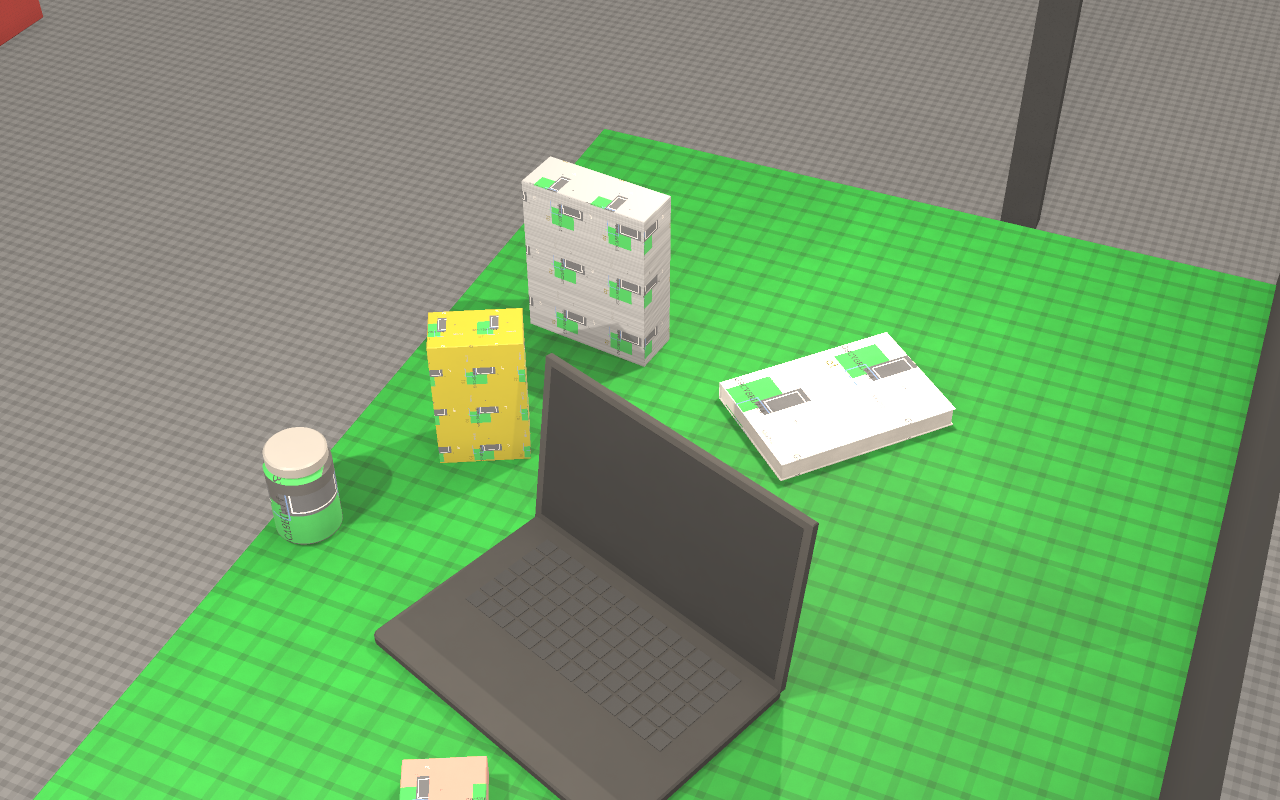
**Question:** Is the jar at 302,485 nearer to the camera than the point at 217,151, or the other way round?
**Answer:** The jar at 302,485

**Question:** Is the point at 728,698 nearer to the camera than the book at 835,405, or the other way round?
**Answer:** The point at 728,698

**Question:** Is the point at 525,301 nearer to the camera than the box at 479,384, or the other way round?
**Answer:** The box at 479,384

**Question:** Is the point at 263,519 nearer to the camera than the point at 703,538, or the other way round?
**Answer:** The point at 703,538

